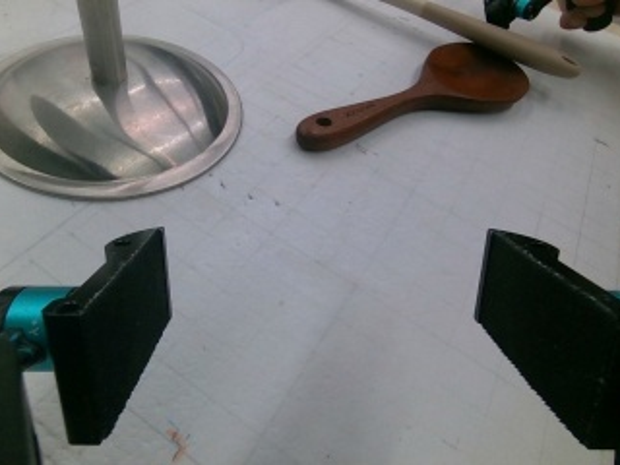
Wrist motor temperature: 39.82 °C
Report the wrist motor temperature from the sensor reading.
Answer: 39.82 °C
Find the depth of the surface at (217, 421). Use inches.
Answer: It's 5.9 inches away.
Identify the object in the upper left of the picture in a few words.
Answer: A round, shiny metal bowl-like object
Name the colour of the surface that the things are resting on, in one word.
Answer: White
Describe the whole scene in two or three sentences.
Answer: A pair of black gripper jaws with teal parts reaches over a white, lightly marked surface. Beyond them are a shiny metal bowl-like object with an upright rod or handle, a dark brown wooden utensil with a hole in its handle, and a long beige handle lying across the utensil's wide end. At the top right, part of a hand is visible next to another black and teal device.
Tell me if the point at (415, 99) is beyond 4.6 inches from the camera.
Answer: Yes.
